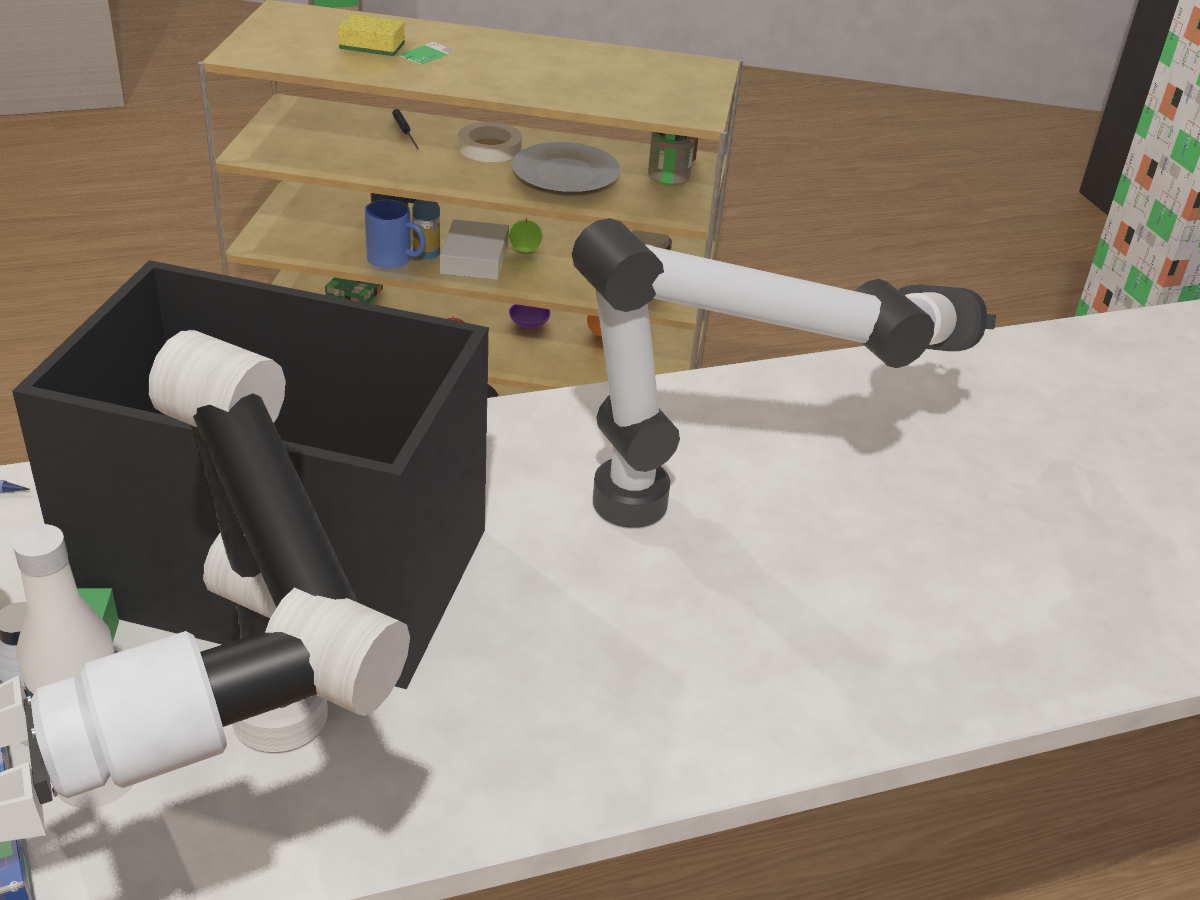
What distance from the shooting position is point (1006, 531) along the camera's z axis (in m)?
1.292

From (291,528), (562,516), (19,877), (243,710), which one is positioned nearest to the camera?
(243,710)

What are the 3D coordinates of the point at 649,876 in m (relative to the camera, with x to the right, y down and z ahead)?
(0.069, 0.598, 1.922)

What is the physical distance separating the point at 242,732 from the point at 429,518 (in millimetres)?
211

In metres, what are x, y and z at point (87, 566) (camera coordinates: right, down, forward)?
(-0.411, 0.093, 1.097)

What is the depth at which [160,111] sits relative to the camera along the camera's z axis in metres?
3.724

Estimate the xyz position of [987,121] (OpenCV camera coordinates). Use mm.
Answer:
(1142, -968, 4038)

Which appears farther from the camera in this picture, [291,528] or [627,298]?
[627,298]

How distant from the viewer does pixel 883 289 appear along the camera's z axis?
3.805 ft

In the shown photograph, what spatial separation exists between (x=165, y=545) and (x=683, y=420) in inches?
21.63

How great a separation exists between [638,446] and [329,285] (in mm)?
1609

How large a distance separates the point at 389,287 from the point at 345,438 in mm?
1572

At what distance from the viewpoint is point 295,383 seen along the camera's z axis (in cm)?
118.3

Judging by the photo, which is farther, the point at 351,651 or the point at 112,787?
the point at 112,787

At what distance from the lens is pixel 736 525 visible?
1.273 m

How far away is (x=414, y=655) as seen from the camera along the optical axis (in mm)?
1091

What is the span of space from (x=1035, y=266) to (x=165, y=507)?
9.083 ft

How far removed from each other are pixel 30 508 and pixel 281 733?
1.248 feet

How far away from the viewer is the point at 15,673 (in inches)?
38.22

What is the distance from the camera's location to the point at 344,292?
2.665 meters

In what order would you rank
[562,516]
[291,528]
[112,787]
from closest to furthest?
[291,528]
[112,787]
[562,516]

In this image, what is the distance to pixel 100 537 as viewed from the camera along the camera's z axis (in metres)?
1.072

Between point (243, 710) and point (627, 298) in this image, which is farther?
point (627, 298)
